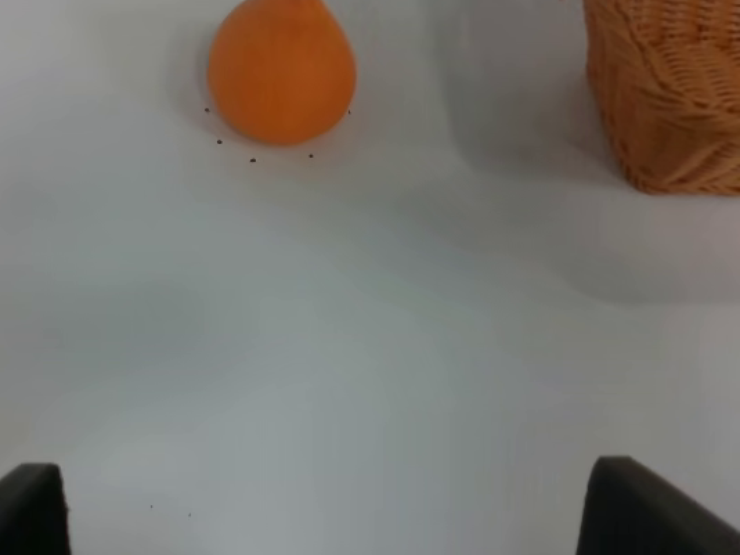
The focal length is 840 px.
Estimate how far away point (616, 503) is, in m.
0.111
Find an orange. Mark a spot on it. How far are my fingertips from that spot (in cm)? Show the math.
Where the fingertips would meet: pixel (327, 521), depth ≈ 12.4 cm
Orange: pixel (280, 65), depth ≈ 43.9 cm
Forward = object depth - fingertip depth = 43.9 - 12.4 = 31.5 cm
Right of the fingertips ≈ -1.6 cm
Down from the fingertips ≈ -16.1 cm
Total distance = √(forward² + right² + down²) = √(31.5² + (-1.6)² + (-16.1)²) = 35.4 cm
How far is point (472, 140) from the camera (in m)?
0.493
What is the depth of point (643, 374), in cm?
41.8
